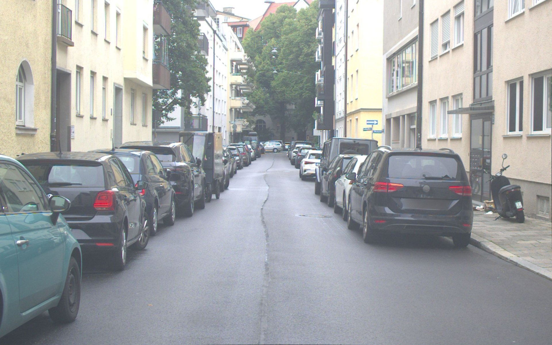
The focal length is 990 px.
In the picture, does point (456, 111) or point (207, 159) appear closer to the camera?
point (207, 159)

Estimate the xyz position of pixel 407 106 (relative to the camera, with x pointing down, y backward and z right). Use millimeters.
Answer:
(-2753, -43904, 5948)

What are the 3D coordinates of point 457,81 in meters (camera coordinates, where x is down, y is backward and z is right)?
(-2.75, -31.12, 5.80)

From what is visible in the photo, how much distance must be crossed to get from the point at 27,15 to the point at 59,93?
361cm

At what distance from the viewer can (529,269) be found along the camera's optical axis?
44.6 feet

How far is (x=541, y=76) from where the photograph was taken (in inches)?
842

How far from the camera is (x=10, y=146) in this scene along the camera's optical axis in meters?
21.8

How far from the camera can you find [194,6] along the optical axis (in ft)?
173

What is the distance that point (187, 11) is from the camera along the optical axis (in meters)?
52.7

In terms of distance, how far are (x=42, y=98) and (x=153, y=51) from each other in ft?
63.5

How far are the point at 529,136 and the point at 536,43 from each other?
6.82ft

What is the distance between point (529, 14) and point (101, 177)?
13941 millimetres

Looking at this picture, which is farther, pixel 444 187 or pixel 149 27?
pixel 149 27

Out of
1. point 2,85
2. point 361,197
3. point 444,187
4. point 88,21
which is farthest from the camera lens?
point 88,21

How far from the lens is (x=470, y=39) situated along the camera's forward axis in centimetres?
2976

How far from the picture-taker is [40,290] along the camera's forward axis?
23.6 ft

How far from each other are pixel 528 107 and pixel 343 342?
15869mm

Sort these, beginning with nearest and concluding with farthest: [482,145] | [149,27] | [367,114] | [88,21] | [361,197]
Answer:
[361,197]
[482,145]
[88,21]
[149,27]
[367,114]

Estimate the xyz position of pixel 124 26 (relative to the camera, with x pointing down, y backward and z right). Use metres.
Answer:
(-5.41, -37.57, -5.71)

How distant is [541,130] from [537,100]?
2.15 ft

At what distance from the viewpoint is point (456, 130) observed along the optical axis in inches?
1259

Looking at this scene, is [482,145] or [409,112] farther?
[409,112]

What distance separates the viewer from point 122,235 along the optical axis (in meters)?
11.7
